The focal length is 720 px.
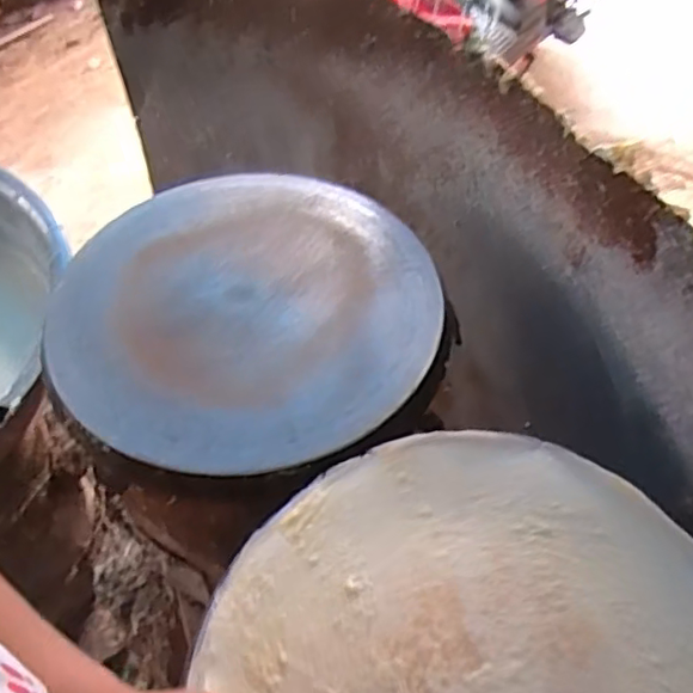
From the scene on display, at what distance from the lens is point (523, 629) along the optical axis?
1.599 ft

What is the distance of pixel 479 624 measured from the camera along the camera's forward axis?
1.604 ft

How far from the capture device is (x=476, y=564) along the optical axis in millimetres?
519

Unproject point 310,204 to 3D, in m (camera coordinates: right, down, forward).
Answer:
(-0.040, -0.155, 0.785)

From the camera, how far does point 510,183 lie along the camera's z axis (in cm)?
81.0

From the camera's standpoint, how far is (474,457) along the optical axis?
1.861 feet

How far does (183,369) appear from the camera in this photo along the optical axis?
2.162 feet

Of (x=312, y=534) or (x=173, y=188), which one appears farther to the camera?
(x=173, y=188)

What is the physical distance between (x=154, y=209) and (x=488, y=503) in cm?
48.7

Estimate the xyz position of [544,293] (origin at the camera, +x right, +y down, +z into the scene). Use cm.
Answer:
(23.5, -6.3, 85.4)

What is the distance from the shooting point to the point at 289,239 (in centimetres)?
74.8

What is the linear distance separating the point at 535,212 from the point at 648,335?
0.193m

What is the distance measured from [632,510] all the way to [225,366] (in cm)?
36.1

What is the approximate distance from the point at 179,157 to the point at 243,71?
19.8 cm

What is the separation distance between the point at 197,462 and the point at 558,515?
291mm

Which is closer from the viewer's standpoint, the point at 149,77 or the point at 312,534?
the point at 312,534

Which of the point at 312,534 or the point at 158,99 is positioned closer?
the point at 312,534

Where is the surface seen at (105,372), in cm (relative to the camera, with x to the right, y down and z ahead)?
(-22.3, 2.4, 66.5)

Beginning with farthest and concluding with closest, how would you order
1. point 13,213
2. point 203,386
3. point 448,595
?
point 13,213, point 203,386, point 448,595

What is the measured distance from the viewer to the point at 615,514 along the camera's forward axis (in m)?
0.535

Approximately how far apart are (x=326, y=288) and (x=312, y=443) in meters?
0.177

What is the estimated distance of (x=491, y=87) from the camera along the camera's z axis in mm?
750

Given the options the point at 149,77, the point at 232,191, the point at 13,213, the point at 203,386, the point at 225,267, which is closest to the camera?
the point at 203,386
